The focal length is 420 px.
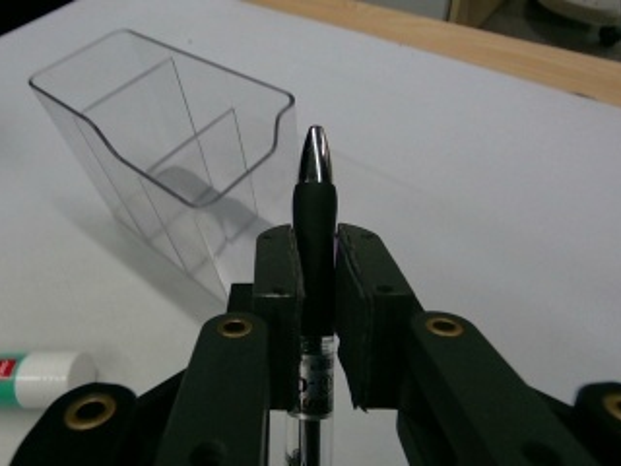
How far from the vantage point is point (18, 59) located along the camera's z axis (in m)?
0.427

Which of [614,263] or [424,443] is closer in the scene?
[424,443]

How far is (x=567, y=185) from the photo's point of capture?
272 millimetres

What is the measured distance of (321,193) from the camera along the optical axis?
3.57 inches

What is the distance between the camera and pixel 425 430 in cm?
6.6

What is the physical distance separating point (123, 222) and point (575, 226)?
27.2 centimetres

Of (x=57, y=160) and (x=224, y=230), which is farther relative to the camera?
(x=57, y=160)

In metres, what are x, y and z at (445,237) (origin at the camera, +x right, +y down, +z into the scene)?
(0.078, 0.003, 0.251)

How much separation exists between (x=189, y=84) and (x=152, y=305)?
12.3cm

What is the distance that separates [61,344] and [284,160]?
0.515 ft

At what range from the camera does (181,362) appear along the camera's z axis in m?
0.210

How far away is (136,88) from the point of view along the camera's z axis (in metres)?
0.227

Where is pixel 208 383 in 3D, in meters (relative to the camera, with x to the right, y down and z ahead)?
(-0.013, 0.020, 0.054)

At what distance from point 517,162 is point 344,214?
0.397ft

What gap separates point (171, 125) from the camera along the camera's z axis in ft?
0.833

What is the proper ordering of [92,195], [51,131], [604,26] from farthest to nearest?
1. [604,26]
2. [51,131]
3. [92,195]

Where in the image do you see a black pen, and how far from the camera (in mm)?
[315,218], 92 mm

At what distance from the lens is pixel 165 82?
0.752 feet
